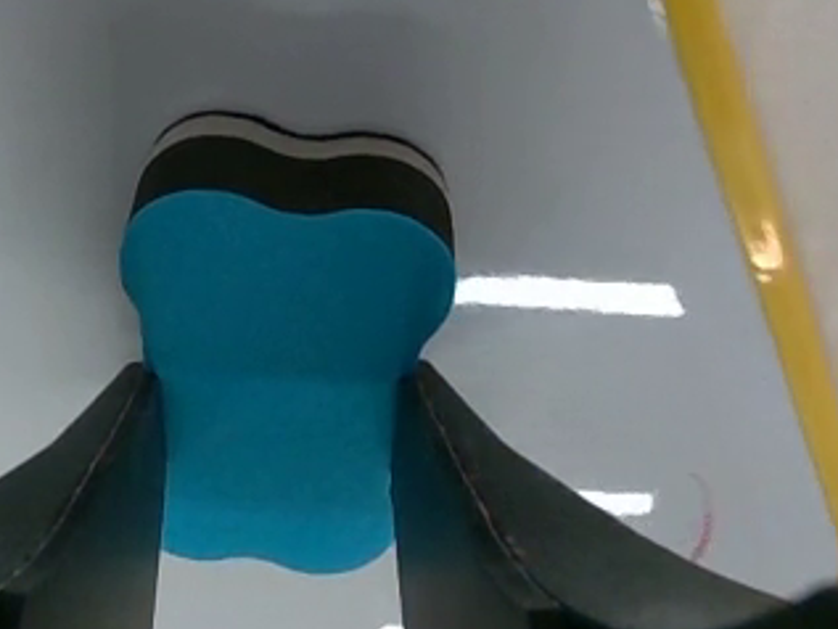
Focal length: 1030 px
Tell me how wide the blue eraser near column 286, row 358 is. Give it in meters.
0.038 m

